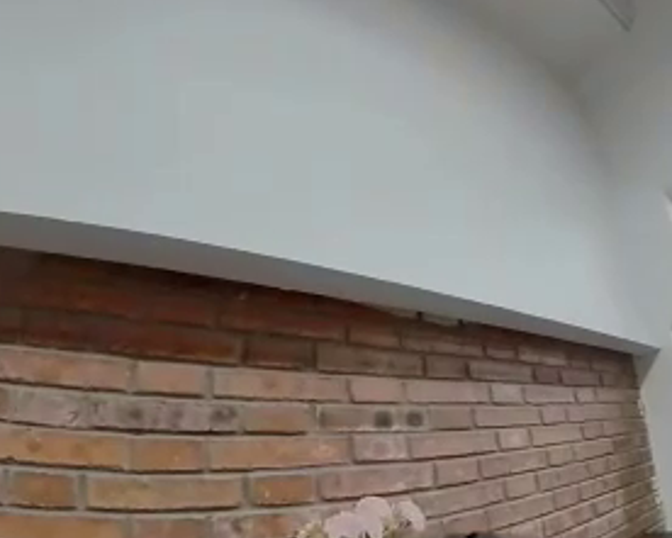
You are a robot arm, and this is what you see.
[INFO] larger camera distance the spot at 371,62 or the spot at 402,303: spot at 371,62
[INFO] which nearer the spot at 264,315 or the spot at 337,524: spot at 337,524
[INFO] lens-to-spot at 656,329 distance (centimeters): 106
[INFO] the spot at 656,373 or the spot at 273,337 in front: spot at 273,337
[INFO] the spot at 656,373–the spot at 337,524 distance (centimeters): 135
